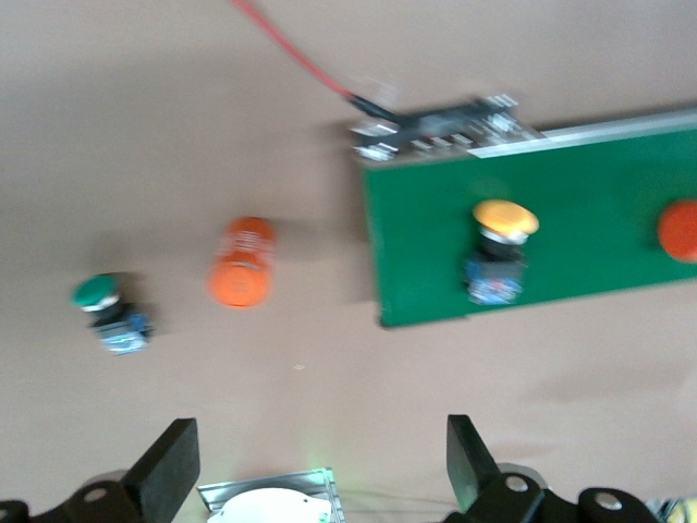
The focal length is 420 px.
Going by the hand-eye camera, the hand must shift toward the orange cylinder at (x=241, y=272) up.
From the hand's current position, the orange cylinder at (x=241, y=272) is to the left.
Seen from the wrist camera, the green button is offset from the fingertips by two hundred twenty millimetres to the left.
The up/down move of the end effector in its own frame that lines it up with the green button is twenty-four millimetres up.
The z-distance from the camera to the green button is three hundred eighty-seven millimetres.
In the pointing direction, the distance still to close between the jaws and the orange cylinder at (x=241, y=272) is one hundred sixty-two millimetres.
